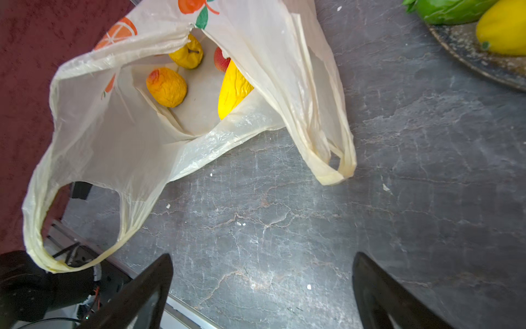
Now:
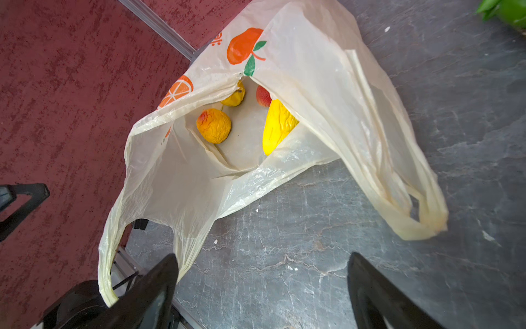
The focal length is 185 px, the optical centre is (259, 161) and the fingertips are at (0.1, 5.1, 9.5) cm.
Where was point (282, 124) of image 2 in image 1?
[237, 89]
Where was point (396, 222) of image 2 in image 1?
[318, 170]
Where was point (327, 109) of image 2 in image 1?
[272, 70]
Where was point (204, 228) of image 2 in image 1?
[154, 191]
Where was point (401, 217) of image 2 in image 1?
[321, 165]
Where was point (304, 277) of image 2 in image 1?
[250, 230]
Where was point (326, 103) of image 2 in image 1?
[271, 64]
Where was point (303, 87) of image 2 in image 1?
[253, 47]
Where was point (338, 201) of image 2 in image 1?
[283, 164]
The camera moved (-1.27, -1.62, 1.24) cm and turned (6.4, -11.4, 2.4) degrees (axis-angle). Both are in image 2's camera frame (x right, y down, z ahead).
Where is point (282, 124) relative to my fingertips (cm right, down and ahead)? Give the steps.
In image 1: (237, 89)
Lens distortion: small, but non-square pixels can throw off triangulation
Estimated depth ≈ 26.4 cm
Right of the camera ≈ 3.3 cm
Down from the camera ≈ -4.9 cm
Offset = (right, down, depth) − fingertips = (3.3, -4.9, 26.4) − (0.1, 5.1, 9.5) = (3.2, -10.0, 16.9) cm
Between the fingers? no
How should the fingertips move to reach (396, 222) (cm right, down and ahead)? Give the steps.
In image 1: (318, 170)
Lens distortion: small, but non-square pixels can throw off triangulation
Estimated depth ≈ 11.2 cm
Right of the camera ≈ 8.3 cm
Down from the camera ≈ 3.5 cm
Offset = (right, down, depth) − fingertips = (8.3, 3.5, 11.2) − (0.1, 5.1, 9.5) = (8.2, -1.6, 1.7) cm
Between the fingers? no
